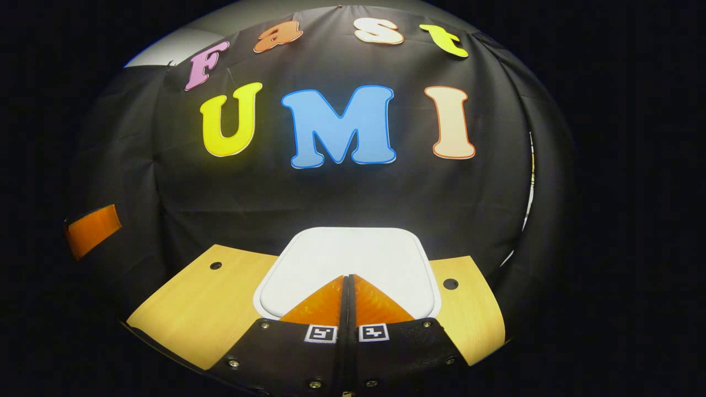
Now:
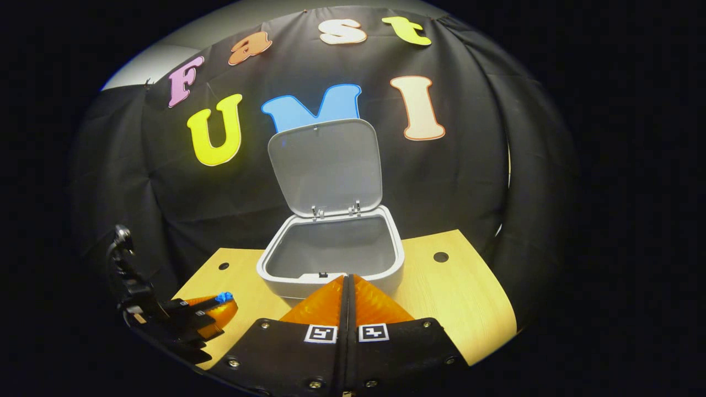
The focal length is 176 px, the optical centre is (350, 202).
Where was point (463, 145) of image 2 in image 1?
[489, 168]
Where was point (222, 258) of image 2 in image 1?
[215, 257]
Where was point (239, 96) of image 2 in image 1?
[259, 85]
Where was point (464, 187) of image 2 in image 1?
[483, 212]
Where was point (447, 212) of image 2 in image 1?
[463, 237]
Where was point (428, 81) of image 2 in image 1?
[464, 95]
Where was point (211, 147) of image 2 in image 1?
[221, 136]
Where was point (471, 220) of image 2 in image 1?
[485, 248]
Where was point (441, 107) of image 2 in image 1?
[474, 124]
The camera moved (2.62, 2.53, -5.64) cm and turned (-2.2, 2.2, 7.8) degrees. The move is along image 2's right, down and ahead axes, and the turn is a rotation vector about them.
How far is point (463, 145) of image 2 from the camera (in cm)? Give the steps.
Same point in image 1: (489, 168)
Lens distortion: too large to triangulate
Depth ≈ 54.2 cm
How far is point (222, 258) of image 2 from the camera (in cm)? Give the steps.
Same point in image 1: (215, 257)
Lens distortion: too large to triangulate
Depth ≈ 58.4 cm
